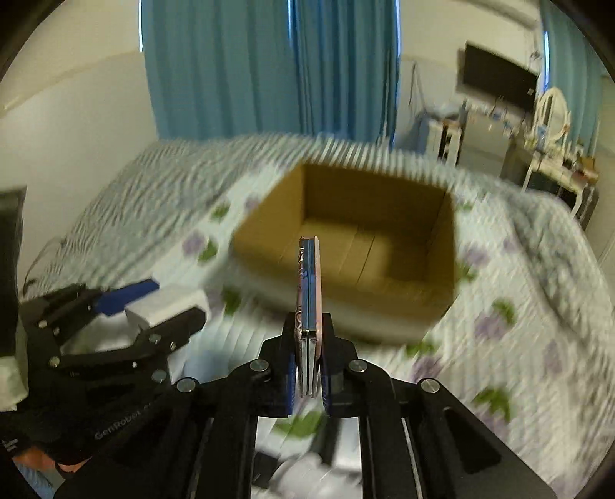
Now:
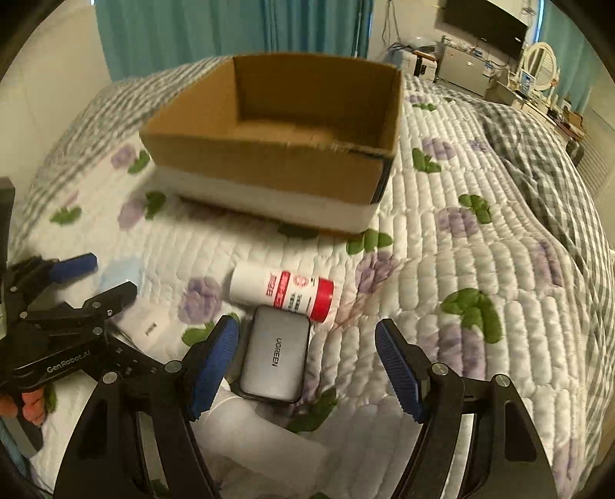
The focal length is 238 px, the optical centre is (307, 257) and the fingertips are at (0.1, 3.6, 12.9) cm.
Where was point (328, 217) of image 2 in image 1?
[391, 328]
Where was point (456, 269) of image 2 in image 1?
[489, 368]
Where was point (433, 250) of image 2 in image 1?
[472, 352]
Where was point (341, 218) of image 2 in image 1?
[401, 329]
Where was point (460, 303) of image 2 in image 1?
[491, 394]
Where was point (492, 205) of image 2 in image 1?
[518, 307]
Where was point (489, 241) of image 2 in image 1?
[514, 342]
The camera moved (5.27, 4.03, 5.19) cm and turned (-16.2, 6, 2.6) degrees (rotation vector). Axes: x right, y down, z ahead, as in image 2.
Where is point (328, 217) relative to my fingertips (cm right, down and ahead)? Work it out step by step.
Same point in image 1: (391, 328)
Lens distortion: too large to triangulate
Depth by eye ~ 19.0 cm
Right of the camera = (x - centre x) * depth / focal length = (328 - 307) * 19.0 / 238 = 1.7 cm
Down from the camera = (y - centre y) * depth / focal length = (217 - 257) * 19.0 / 238 = -3.2 cm
From the fingertips = (right, down, depth) - fingertips = (1.7, -3.2, 19.0) - (0.1, 3.6, 12.9) = (1.6, -6.8, 6.1) cm
Between the fingers? no
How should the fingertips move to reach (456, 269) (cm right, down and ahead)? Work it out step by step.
Same point in image 1: (489, 368)
Lens distortion: too large to triangulate
Depth by eye ~ 14.5 cm
Right of the camera ~ 10.6 cm
Down from the camera ~ 0.8 cm
From the fingertips = (right, down, depth) - fingertips = (10.6, 0.8, 14.5) - (0.1, 3.6, 12.9) = (10.5, -2.8, 1.6) cm
Between the fingers? no
